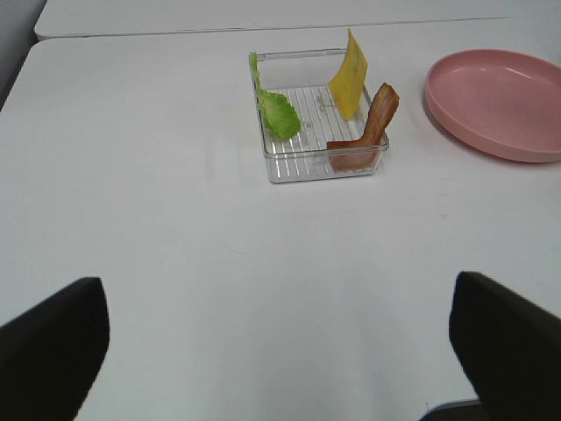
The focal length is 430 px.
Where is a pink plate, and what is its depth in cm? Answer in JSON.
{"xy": [495, 98], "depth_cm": 57.7}
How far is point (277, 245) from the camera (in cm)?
42.5
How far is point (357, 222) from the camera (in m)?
0.45
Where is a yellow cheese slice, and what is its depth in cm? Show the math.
Location: (345, 87)
Endpoints: (339, 111), (356, 41)
Size in pixels = √((356 - 339)² + (111 - 41)²) = 72 px
True size ≈ 8.6 cm
Distance from the camera = focal length × true size / size in pixels = 430 × 8.6 / 72 = 51.4 cm
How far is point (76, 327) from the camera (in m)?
0.10
